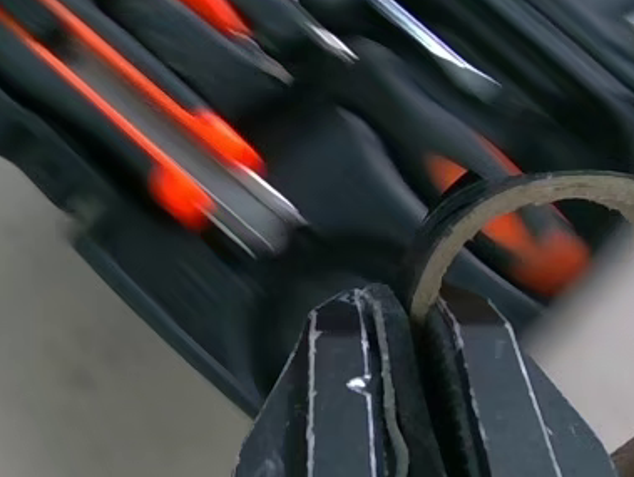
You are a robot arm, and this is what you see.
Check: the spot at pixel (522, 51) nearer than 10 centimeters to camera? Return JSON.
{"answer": false}
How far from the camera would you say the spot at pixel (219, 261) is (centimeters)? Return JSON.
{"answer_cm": 18.9}
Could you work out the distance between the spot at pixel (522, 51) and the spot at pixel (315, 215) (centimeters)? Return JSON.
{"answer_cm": 8.7}
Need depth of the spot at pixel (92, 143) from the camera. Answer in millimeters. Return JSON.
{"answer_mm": 189}
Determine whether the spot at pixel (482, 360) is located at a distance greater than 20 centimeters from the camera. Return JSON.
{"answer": false}
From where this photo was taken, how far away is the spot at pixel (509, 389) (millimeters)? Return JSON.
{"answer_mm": 66}
